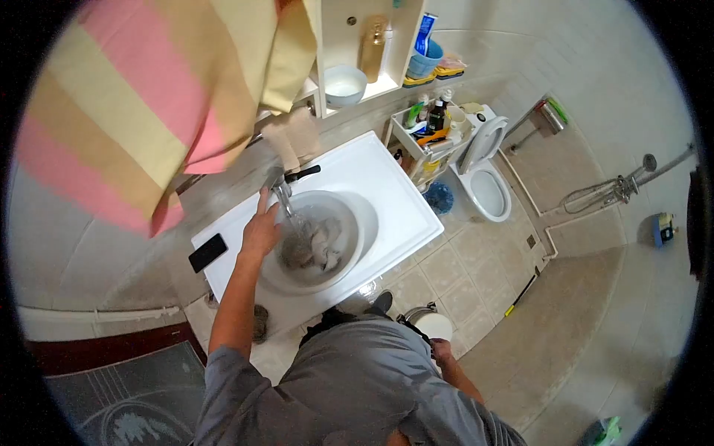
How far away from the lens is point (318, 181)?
0.772 meters

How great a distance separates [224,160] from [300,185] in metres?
0.424

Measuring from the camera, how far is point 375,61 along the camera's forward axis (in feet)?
1.353

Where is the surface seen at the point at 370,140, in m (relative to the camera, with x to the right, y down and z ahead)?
(0.056, -0.311, 0.821)

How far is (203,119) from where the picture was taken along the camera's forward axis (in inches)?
10.61

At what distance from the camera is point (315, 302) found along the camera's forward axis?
0.683 metres

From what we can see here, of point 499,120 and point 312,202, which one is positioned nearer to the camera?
point 312,202

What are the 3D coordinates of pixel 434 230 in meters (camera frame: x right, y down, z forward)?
(0.273, 0.027, 0.758)

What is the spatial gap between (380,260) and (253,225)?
0.412 m

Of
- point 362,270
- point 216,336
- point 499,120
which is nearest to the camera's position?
point 216,336

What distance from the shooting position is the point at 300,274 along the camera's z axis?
2.431 feet

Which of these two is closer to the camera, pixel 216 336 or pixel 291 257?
pixel 216 336

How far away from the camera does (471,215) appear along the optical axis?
176.6 centimetres

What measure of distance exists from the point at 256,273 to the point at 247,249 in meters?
0.066

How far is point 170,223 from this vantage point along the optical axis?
0.355m

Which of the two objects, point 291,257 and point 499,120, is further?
point 499,120

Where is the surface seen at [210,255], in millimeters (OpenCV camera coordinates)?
(-523, 118, 694)

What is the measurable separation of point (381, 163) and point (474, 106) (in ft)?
2.506

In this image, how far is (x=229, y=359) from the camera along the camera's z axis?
287 mm

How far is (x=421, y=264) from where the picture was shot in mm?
1576

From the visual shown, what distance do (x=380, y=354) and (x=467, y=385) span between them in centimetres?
28.7

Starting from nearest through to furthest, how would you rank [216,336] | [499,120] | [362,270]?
[216,336]
[362,270]
[499,120]

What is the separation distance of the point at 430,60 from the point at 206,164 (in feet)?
1.678
